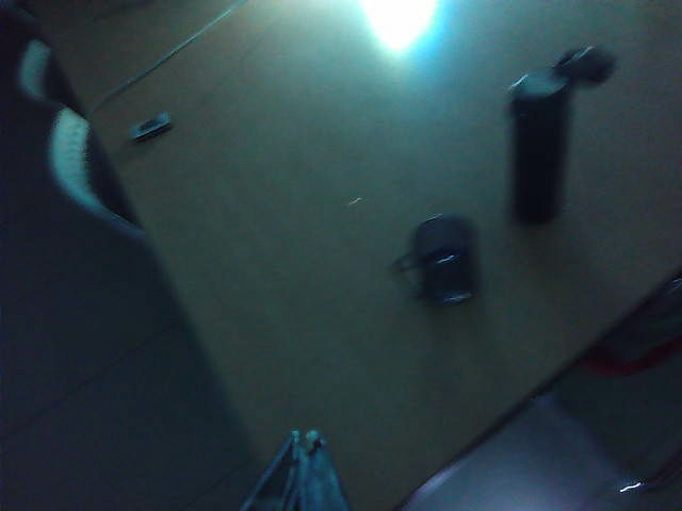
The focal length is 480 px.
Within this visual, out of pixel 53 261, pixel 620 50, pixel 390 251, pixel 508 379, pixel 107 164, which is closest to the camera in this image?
pixel 508 379

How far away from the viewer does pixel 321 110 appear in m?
1.03

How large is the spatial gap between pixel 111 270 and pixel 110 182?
3.694ft

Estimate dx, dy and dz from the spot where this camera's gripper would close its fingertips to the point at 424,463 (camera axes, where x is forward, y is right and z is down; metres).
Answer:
(0.450, 0.093, 0.194)

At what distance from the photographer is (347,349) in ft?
2.16

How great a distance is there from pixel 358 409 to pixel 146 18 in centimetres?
154.4

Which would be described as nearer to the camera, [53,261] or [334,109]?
[334,109]

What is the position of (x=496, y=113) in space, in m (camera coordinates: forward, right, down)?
(0.876, 0.263, -0.259)

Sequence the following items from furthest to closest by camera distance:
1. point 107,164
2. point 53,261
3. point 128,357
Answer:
point 53,261, point 128,357, point 107,164

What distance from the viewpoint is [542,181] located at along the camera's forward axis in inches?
24.38

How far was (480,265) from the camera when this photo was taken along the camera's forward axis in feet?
2.25

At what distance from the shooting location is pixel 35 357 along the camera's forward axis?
1882 millimetres

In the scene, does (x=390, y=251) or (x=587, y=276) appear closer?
(x=587, y=276)

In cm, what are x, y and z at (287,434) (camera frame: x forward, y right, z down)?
(60.7, -7.9, 22.3)

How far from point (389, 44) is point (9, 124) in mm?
2709

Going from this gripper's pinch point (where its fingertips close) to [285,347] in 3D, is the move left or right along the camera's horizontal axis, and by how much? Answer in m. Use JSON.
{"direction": "left", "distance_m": 0.083}

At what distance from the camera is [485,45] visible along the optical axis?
1013 mm

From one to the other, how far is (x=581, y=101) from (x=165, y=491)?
57.86 inches

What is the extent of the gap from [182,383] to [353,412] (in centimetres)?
121.2

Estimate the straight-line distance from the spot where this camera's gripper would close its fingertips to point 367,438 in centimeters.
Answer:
51.6

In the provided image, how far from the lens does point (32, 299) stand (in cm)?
208.8

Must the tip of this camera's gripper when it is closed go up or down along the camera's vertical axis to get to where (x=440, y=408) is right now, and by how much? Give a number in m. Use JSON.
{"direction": "down", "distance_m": 0.143}

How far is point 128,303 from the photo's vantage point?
76.15 inches

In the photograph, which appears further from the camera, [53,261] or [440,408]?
[53,261]

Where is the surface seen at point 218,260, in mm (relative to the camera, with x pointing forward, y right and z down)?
(830, -225, 6)

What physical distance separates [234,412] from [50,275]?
1922 millimetres

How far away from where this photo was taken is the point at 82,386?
1.74m
